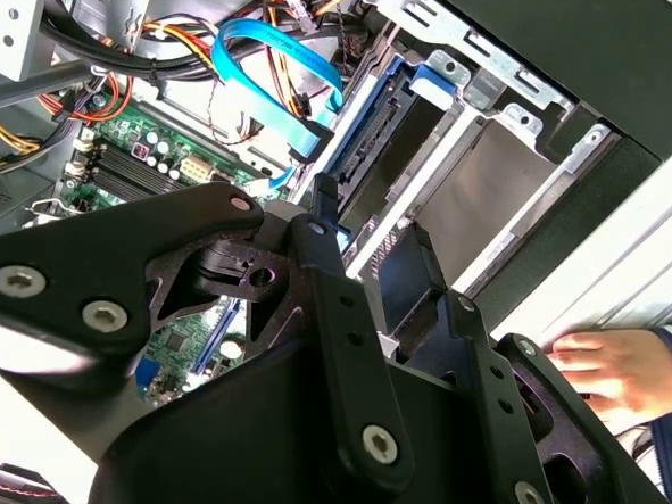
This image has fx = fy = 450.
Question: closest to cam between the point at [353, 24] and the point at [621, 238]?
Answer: the point at [353, 24]

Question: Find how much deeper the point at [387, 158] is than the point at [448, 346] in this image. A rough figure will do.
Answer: approximately 0.08 metres

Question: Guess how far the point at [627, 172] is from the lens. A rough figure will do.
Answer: approximately 0.16 metres

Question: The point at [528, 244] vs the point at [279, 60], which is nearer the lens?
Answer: the point at [528, 244]

